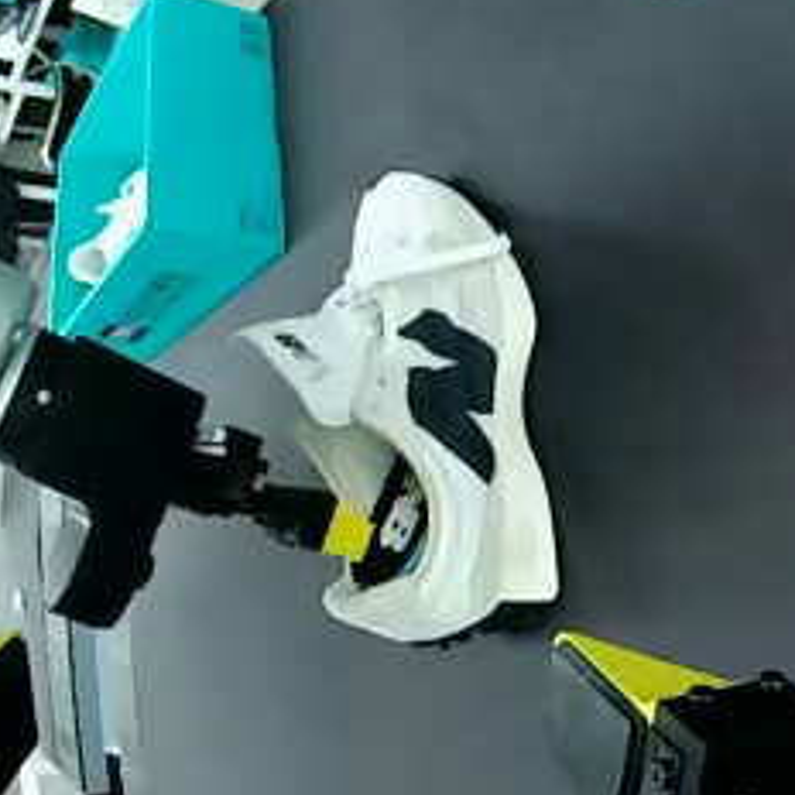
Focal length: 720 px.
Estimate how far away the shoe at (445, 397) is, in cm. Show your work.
Actual span ≈ 13.2 cm
Opposite edges: (302, 441), (525, 374)
Apparent span = √((525 − 302)² + (441 − 374)²) = 233 px
Depth = focal length × actual span ÷ apparent span = 720 × 13.2 ÷ 233 = 40.8 cm
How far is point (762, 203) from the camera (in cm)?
27.9
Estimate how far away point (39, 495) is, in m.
1.58
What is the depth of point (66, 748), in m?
1.34
